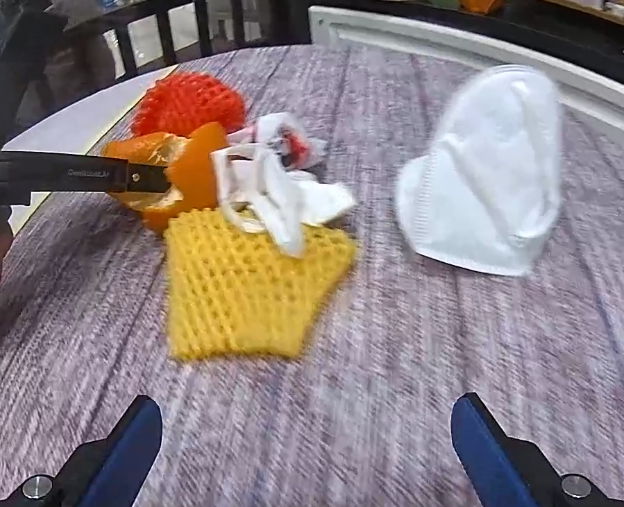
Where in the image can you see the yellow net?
(248,287)

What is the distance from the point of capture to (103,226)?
0.284 meters

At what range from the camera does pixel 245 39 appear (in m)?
1.407

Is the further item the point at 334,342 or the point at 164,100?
the point at 164,100

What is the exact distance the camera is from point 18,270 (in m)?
0.260

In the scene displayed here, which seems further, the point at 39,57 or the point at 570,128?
the point at 570,128

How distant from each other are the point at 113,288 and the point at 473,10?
0.675 meters

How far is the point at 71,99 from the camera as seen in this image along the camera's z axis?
111.3cm

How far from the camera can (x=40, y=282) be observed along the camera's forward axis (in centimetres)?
24.6

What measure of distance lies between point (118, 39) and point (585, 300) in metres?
1.373

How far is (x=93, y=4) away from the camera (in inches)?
44.47

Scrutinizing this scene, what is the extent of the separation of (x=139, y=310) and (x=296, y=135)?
0.139 metres

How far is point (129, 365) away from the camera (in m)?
0.193

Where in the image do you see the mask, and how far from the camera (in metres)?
(495,187), 0.205 metres

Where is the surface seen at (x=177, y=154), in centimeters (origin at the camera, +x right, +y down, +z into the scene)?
(-7.4, -5.6, 22.6)

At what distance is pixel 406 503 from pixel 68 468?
0.389ft

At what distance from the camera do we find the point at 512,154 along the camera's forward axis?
0.664 ft

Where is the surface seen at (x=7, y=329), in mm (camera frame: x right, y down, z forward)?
(-193, 44, 218)

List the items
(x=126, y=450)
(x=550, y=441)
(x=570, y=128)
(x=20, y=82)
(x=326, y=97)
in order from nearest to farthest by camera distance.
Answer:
(x=126, y=450)
(x=550, y=441)
(x=20, y=82)
(x=570, y=128)
(x=326, y=97)

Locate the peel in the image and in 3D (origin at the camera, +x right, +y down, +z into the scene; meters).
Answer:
(196, 162), at (-0.063, -0.051, 0.227)
